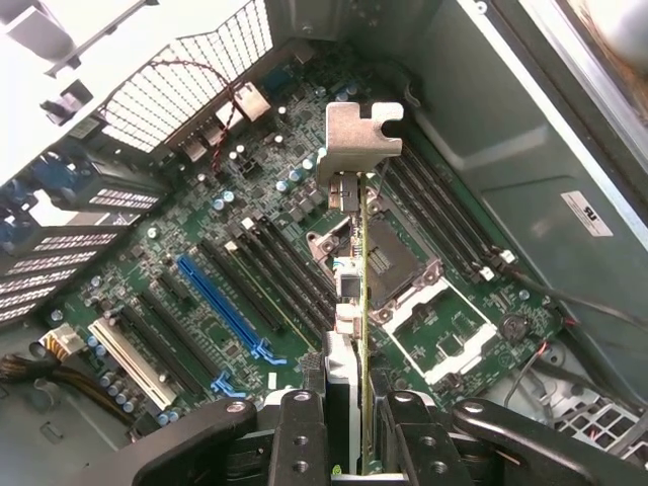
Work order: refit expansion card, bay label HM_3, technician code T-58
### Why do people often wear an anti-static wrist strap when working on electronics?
It safely drains static charge from the body so that a discharge doesn't damage sensitive parts.

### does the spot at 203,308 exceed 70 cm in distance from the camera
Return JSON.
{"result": false}

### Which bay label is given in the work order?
The bay label is HM_3.

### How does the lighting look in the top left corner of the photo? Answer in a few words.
Very bright and washed out

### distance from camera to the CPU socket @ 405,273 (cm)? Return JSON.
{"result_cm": 31.5}

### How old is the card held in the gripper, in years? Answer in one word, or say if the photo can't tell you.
Unknown

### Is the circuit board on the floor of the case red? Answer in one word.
No

